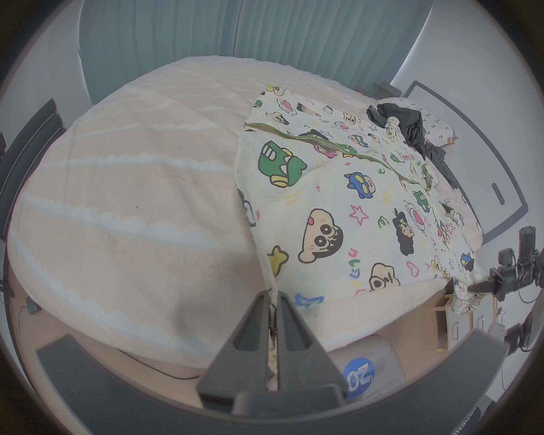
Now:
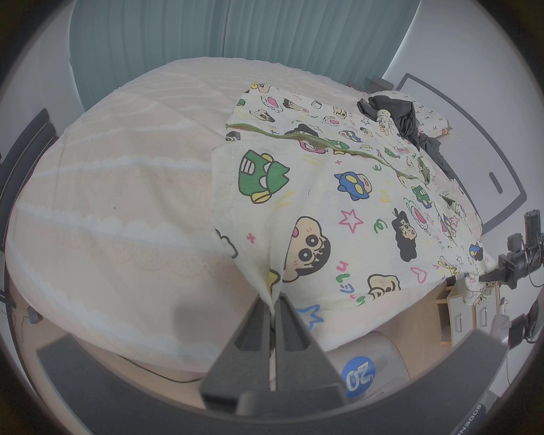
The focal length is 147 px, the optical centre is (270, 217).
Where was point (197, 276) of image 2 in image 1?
[228, 276]
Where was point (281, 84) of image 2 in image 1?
[294, 88]
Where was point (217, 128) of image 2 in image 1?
[237, 131]
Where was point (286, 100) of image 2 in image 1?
[299, 104]
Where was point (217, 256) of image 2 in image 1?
[246, 258]
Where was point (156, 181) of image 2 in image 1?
[180, 182]
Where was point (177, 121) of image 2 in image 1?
[196, 121]
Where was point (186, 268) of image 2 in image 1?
[217, 269]
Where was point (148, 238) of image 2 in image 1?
[176, 238]
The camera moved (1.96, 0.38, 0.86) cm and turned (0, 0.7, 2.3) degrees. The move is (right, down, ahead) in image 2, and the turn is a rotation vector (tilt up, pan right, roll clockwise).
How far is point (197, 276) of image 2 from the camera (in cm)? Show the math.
Same point in image 1: (228, 276)
Lens distortion: too large to triangulate
Depth ≈ 8.9 cm
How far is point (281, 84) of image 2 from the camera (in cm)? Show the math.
Same point in image 1: (294, 88)
Lens distortion: too large to triangulate
Depth ≈ 38.2 cm
